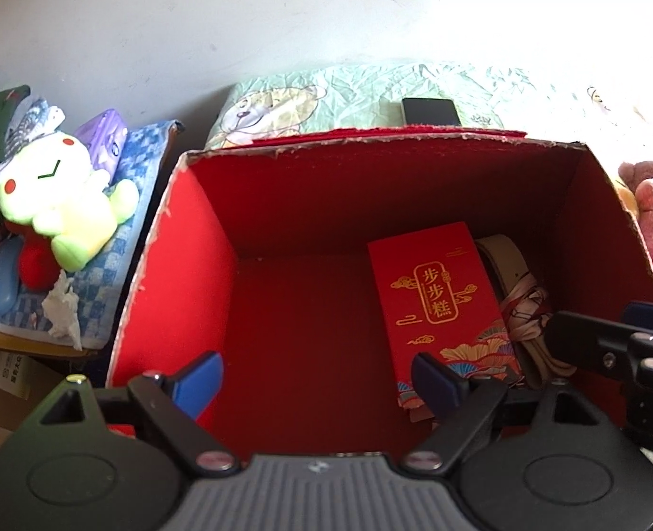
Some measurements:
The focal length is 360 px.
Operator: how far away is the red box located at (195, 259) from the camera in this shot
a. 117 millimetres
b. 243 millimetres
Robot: b.
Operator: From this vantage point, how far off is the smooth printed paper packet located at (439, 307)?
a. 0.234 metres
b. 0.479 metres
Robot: a.
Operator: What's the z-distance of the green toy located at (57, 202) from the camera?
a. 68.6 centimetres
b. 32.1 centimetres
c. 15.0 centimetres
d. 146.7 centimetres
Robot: b.
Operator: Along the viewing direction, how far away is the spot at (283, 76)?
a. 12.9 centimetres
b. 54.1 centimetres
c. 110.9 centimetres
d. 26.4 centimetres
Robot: b.
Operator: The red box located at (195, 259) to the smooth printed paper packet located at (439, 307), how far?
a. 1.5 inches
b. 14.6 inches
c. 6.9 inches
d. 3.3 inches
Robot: c.
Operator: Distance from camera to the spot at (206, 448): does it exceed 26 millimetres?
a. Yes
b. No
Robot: a.
